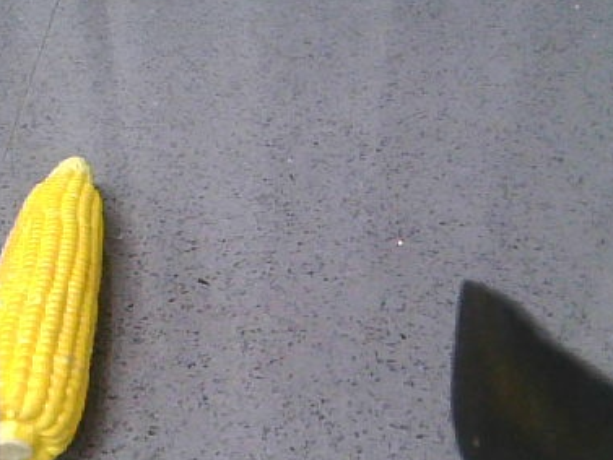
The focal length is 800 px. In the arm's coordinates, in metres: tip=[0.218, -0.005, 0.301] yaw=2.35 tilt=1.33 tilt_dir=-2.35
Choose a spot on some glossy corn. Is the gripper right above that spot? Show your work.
Glossy corn: pixel (39, 312)
Where the gripper would land: below the image
Error right in the image ≈ -0.087 m
Error up in the image ≈ 0.156 m
Image right, in the arm's axes = (cos(yaw), sin(yaw)) = (cos(2.35), sin(2.35)) = (-0.703, 0.711)
Image up, in the arm's axes = (-sin(yaw), cos(yaw)) = (-0.711, -0.703)
Move = error right × image right + error up × image up = -0.087 × (-0.703, 0.711) + 0.156 × (-0.711, -0.703) = (-0.050, -0.172) m
Target = tip + move = (0.218, -0.005) + (-0.050, -0.172) = (0.168, -0.177) m
Distance to move = √((-0.050)² + (-0.172)²) = 0.179 m
Lined up (within 0.02 m)? 0.179 ≥ 0.02, so no
